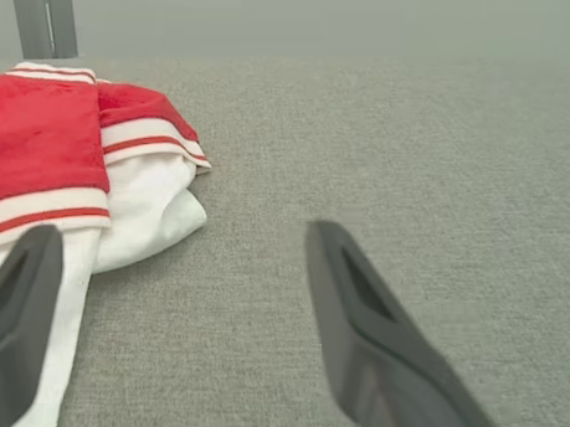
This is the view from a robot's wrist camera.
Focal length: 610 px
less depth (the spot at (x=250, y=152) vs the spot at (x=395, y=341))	The spot at (x=395, y=341)
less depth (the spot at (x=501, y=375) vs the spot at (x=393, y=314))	The spot at (x=393, y=314)
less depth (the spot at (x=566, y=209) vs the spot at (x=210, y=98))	The spot at (x=566, y=209)
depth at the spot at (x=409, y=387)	7.7 cm
